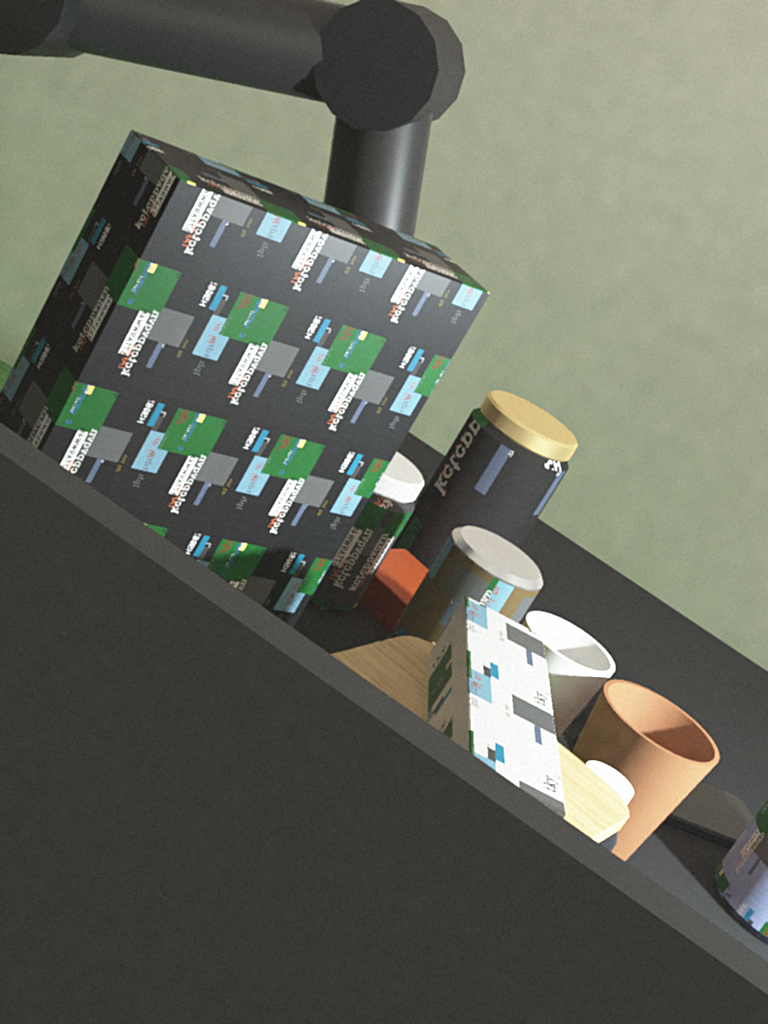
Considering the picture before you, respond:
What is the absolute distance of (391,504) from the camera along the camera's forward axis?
117.0cm

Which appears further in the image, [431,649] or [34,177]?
[34,177]

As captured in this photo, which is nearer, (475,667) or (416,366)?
(475,667)

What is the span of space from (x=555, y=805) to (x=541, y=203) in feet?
9.721

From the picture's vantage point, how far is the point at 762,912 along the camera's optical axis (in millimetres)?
1098

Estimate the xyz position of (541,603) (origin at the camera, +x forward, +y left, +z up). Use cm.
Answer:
(144.4, -13.0, -7.6)

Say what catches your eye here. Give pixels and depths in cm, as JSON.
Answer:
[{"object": "box", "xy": [236, 363], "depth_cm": 86.7}]

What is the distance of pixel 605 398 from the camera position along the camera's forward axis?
3712 mm

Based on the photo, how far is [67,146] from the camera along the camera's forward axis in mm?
3726

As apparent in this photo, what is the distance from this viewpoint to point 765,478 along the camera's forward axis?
3.711m

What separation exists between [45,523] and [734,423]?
127.32 inches

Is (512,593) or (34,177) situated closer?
(512,593)

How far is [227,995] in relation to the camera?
58.2 centimetres

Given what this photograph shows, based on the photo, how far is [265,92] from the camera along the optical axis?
3.633m

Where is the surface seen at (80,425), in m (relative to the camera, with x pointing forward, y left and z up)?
(0.839, 0.146, 0.041)

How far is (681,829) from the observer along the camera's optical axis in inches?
46.81

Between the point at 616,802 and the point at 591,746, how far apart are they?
146 mm

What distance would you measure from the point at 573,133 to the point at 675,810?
101.35 inches
